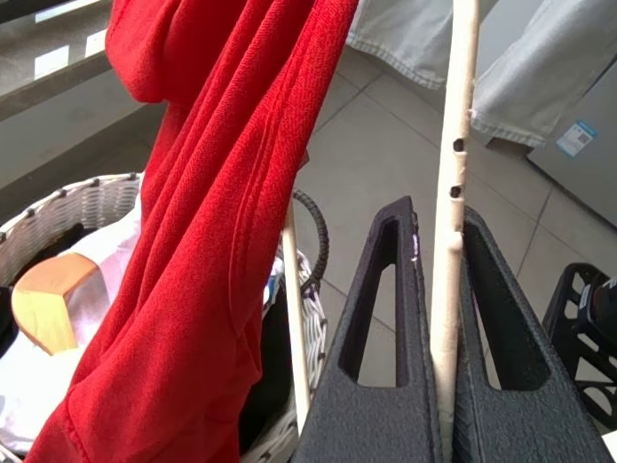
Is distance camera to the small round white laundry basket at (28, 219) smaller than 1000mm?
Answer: Yes
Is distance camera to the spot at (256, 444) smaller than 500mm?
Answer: No
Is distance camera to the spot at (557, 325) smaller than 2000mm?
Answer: Yes
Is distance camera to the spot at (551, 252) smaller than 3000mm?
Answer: Yes
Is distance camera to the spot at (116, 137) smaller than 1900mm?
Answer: Yes
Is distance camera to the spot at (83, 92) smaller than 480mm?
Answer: No
